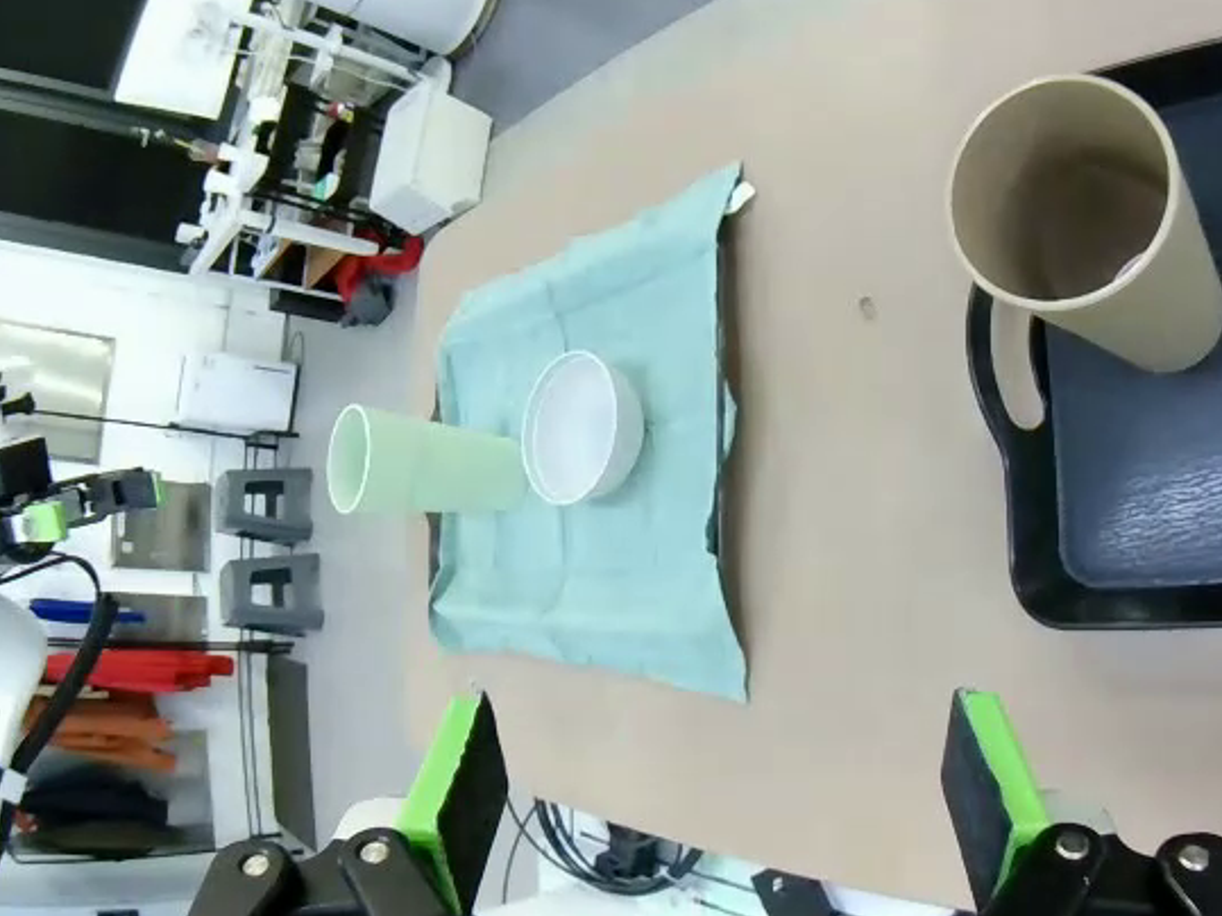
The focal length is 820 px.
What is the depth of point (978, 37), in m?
0.427
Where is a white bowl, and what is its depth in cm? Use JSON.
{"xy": [581, 416], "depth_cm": 53.1}
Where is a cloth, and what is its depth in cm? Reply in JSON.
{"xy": [606, 581], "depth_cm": 51.9}
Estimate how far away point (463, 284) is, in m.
0.637
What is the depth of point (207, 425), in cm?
267.7
